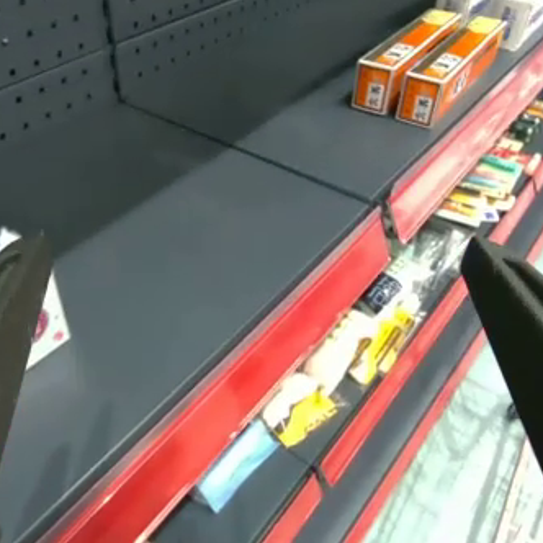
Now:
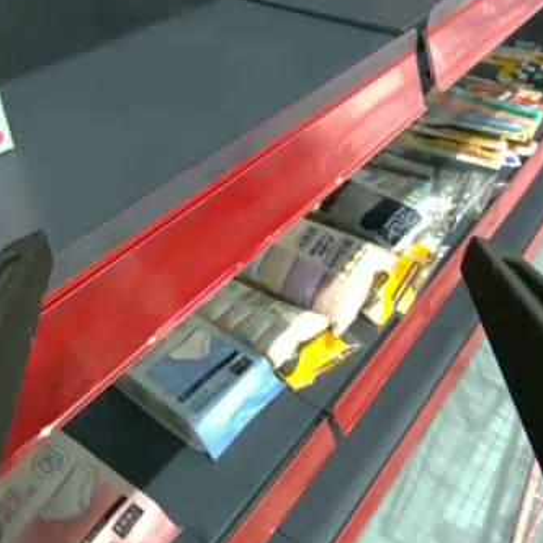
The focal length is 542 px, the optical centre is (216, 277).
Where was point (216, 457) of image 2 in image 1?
[218, 510]
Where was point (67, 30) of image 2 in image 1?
[98, 189]
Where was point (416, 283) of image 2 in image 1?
[396, 345]
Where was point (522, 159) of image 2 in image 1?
[501, 213]
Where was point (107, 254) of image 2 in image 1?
[145, 449]
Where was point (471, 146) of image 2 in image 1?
[453, 203]
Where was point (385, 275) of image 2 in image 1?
[368, 340]
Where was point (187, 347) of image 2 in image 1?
hidden
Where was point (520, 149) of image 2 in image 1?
[499, 204]
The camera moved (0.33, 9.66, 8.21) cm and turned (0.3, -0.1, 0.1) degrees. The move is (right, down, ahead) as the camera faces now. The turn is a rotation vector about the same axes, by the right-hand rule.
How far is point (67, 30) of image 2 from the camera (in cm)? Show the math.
Match in image 1: (98, 189)
Lens distortion: small
Without the rotation = (98, 189) rotated by (-0.3, 0.1, -0.1) degrees = (99, 192)
Disparity in y = 192 - 30 = 162 px
Pixels from centre = 192 - 277 = -85 px
Depth = (focal length * move down - pixels from centre * move ahead) / disparity = (542 * 9.66 - (-85) * 8.21) / 162 = (5235.72 - (-697.85)) / 162 = 5933.57 / 162 = 36.6 cm
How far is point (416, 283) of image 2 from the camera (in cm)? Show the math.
Match in image 1: (396, 345)
Lens distortion: small
Without the rotation = (396, 345) rotated by (-0.3, 0.1, -0.1) degrees = (397, 348)
Disparity in y = 348 - 283 = 65 px
Pixels from centre = 348 - 277 = 71 px
Depth = (focal length * move down - pixels from centre * move ahead) / disparity = (542 * 9.66 - 71 * 8.21) / 65 = (5235.72 - 582.91) / 65 = 4652.81 / 65 = 71.6 cm
